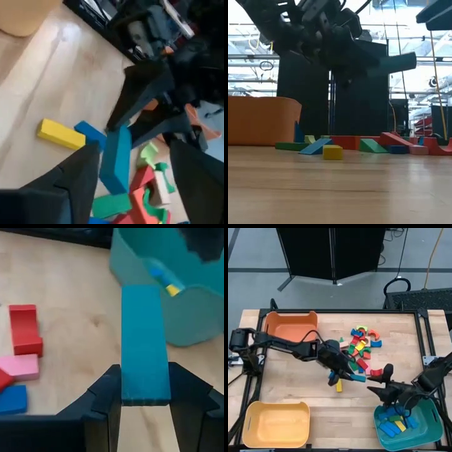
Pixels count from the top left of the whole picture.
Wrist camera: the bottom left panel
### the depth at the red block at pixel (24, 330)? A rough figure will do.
23 cm.

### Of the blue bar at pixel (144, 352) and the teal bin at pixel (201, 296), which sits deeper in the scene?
The teal bin.

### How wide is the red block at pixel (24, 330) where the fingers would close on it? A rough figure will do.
3 cm.

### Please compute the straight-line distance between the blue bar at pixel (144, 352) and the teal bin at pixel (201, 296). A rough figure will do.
17 cm.

